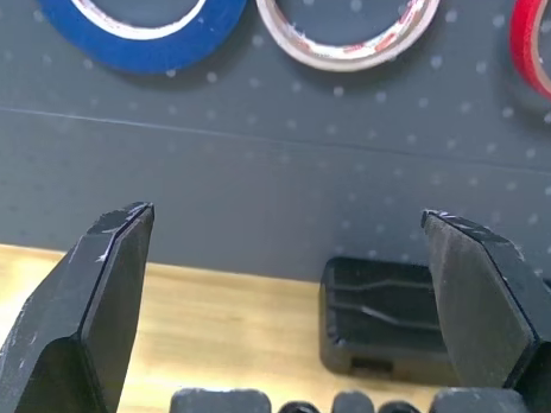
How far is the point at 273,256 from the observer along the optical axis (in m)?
0.363

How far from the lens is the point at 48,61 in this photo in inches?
10.83

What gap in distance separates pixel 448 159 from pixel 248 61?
0.455 feet

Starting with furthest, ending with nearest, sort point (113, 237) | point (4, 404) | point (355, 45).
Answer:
1. point (355, 45)
2. point (113, 237)
3. point (4, 404)

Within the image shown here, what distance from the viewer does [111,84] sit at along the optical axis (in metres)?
0.283

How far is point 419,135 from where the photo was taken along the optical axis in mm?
291

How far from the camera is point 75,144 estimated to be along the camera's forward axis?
1.015ft

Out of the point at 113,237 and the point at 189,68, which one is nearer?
the point at 113,237

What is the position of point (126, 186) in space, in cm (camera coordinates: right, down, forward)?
(-10.6, -1.4, 32.9)

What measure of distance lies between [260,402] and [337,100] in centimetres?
23.8

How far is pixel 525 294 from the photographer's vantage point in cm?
9.0

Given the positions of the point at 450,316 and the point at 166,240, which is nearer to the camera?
the point at 450,316

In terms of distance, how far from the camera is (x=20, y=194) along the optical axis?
1.112 ft

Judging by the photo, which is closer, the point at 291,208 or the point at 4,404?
the point at 4,404

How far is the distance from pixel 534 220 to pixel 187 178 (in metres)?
0.238

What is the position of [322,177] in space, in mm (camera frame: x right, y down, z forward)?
(31, -19, 314)

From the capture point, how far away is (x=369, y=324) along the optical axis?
1.027ft

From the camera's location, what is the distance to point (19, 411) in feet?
0.208

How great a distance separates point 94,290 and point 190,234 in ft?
0.896

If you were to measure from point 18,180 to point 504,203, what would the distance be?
0.339 meters

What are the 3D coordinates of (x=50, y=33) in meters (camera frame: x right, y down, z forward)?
(-0.131, -0.101, 0.265)

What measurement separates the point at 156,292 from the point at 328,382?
14.2 centimetres

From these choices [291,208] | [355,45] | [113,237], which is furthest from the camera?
[291,208]
